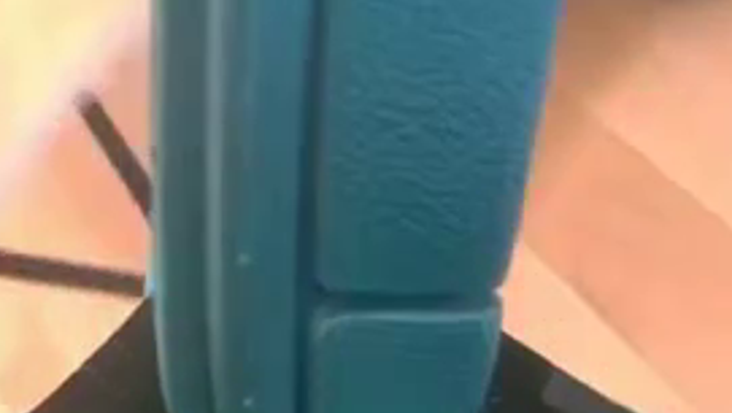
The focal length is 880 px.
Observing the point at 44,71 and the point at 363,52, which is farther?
the point at 44,71

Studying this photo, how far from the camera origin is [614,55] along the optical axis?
320 millimetres

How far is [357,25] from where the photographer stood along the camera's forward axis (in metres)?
0.064

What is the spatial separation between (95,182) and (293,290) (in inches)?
15.02

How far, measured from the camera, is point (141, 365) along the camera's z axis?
74mm

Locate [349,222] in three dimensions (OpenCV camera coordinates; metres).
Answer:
(-0.002, 0.001, 0.070)

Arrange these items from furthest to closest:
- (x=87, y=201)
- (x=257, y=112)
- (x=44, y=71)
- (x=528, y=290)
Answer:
(x=87, y=201) > (x=528, y=290) > (x=44, y=71) > (x=257, y=112)

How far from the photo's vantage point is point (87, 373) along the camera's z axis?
0.236 feet

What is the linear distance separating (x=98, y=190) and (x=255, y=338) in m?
0.377

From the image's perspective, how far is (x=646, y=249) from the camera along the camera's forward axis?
30.4cm

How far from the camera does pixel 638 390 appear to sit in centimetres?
29.7

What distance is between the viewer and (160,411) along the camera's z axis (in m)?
0.067

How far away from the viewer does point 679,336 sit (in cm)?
29.5

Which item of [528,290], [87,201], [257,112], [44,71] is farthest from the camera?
[87,201]

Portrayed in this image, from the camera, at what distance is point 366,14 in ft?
0.210

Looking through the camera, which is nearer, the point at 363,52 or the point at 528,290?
the point at 363,52

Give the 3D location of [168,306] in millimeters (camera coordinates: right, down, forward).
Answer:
(-17, 8, 74)

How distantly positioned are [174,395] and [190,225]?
1.4cm

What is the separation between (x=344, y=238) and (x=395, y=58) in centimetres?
1.5

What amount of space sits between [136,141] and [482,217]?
1.213 feet

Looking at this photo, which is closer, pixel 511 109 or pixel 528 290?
pixel 511 109

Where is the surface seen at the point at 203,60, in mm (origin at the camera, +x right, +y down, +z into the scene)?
(-12, -11, 65)
